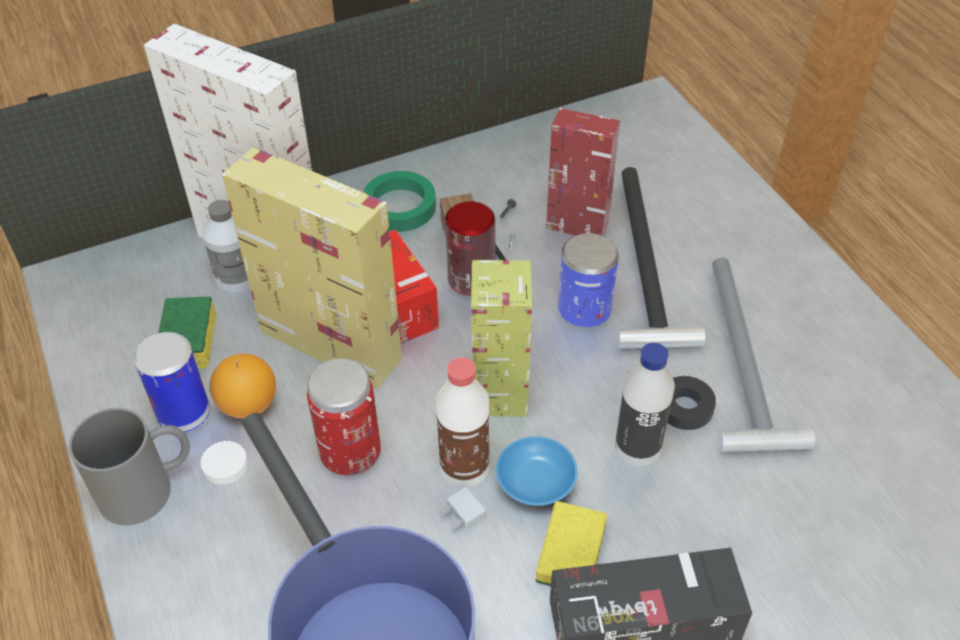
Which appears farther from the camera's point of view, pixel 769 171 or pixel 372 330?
pixel 769 171

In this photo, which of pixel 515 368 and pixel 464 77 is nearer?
pixel 515 368

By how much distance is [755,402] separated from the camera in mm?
1304

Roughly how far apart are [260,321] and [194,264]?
17.6cm

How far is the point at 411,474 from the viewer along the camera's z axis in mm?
1268

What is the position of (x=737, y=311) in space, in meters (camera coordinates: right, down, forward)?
(0.340, -0.011, 1.402)

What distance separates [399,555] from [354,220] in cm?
36.3

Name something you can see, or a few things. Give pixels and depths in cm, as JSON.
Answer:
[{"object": "bottle", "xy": [645, 407], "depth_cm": 118.7}]

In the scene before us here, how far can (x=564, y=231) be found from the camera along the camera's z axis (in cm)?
153.7

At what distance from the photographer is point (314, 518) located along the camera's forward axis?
1.092m

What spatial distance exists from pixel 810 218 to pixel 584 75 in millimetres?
1259

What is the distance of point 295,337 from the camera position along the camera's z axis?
137.7cm

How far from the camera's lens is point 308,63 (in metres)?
1.559

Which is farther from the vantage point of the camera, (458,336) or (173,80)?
(458,336)

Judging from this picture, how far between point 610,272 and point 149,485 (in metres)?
0.611

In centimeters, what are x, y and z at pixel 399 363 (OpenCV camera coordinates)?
(-10.5, 5.7, 138.1)

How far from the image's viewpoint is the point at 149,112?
4.925 ft

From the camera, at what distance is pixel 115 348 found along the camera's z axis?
1402mm
